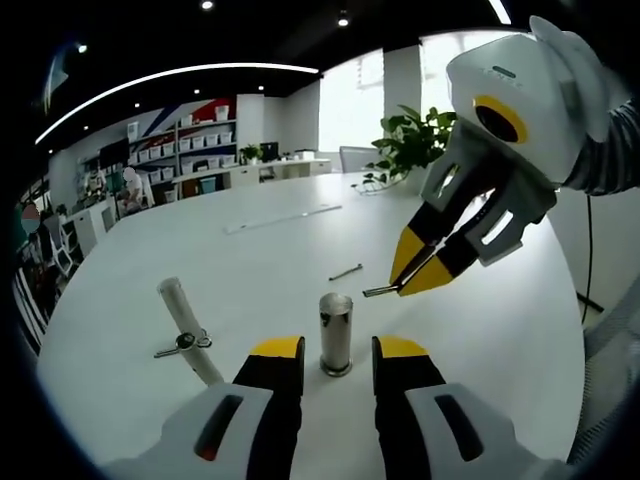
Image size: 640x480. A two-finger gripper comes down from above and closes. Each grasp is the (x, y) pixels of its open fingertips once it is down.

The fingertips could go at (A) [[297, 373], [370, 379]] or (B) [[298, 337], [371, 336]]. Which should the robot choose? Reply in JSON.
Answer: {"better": "B", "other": "misses"}

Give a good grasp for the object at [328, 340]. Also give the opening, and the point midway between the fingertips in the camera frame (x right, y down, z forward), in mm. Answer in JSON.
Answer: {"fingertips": [[304, 336], [366, 338]], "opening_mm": 41, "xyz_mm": [1, 61, 130]}

